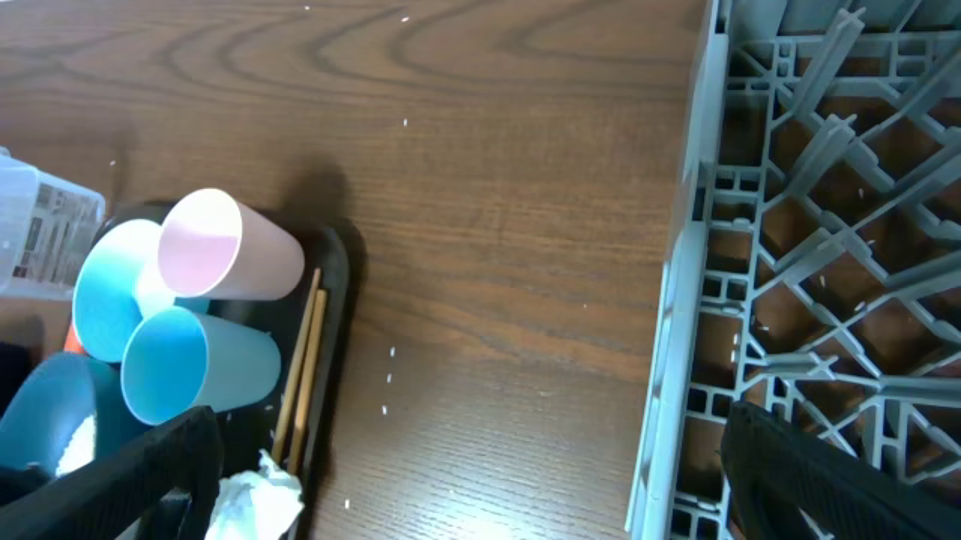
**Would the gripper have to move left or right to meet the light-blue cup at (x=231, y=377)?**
left

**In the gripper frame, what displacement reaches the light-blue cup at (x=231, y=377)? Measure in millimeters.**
168 mm to the left; 135 mm down; 198 mm forward

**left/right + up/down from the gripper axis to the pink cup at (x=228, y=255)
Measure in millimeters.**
180 mm to the left; 67 mm down

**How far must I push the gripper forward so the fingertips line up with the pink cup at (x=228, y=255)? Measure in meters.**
0.250 m

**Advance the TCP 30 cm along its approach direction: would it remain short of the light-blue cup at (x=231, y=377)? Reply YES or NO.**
NO

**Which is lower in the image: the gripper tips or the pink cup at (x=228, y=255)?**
the gripper tips

